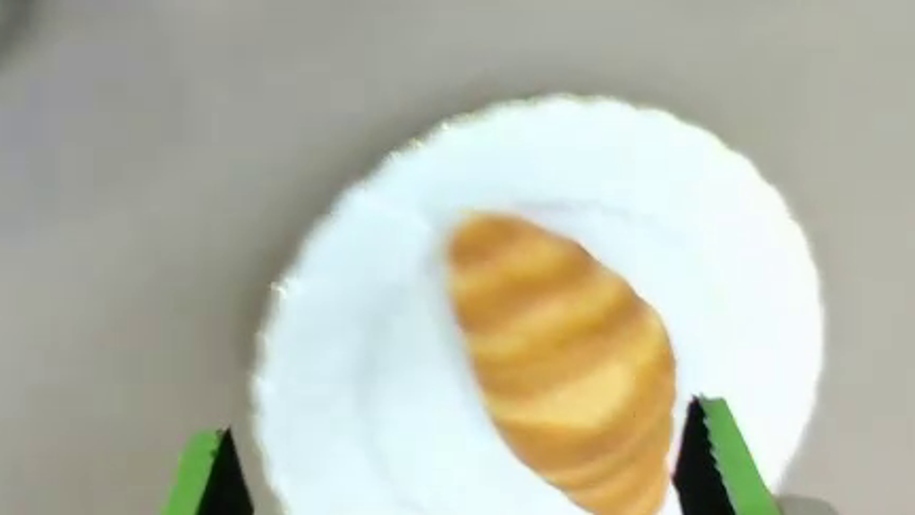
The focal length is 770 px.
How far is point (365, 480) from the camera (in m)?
0.28
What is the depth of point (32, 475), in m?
0.28
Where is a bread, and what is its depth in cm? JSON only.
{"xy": [562, 365], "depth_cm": 24.1}
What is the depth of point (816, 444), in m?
0.31
